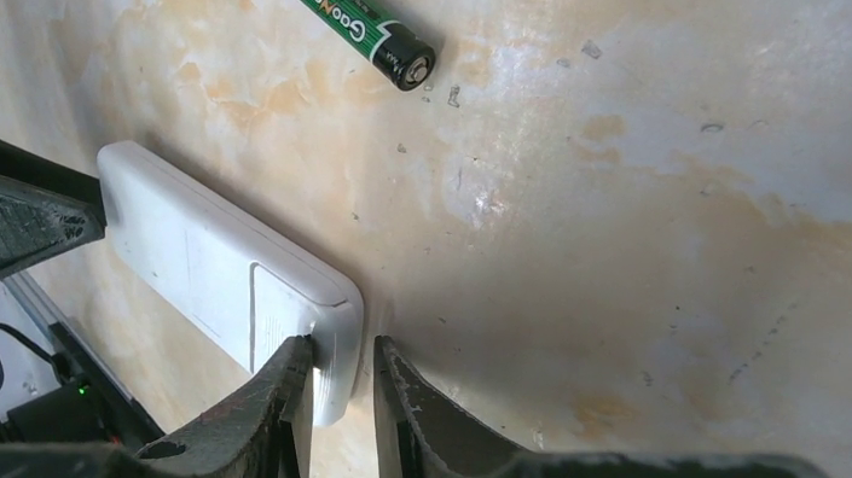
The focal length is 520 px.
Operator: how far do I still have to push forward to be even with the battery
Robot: 2.7 cm.
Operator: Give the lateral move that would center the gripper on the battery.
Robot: Right by 0.6 cm.
